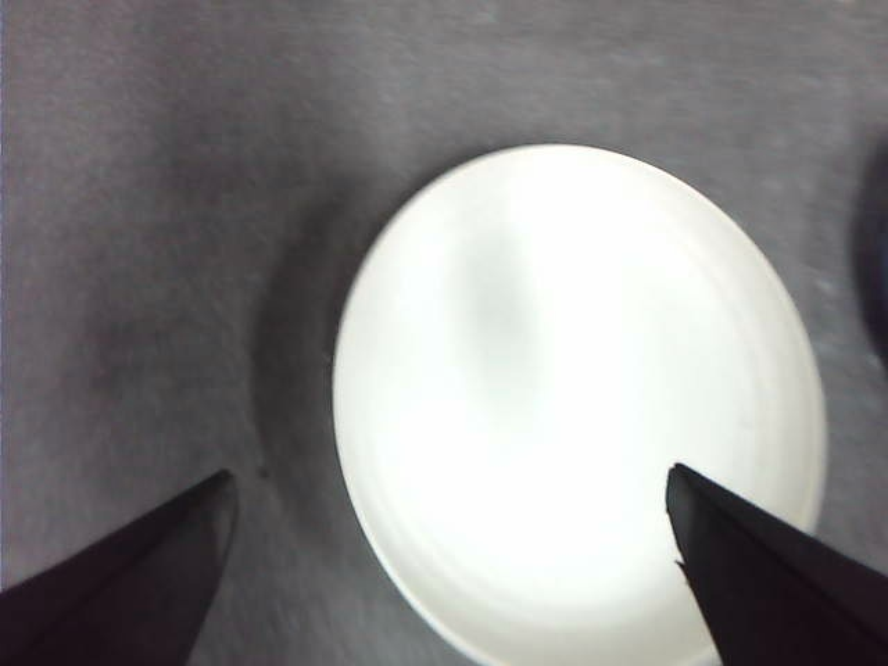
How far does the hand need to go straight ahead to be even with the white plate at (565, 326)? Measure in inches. Roughly 5.9 in.
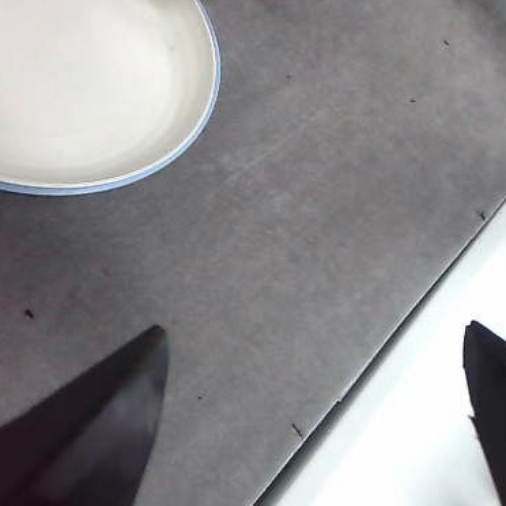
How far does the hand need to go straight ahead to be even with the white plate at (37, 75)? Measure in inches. Roughly 10.1 in.
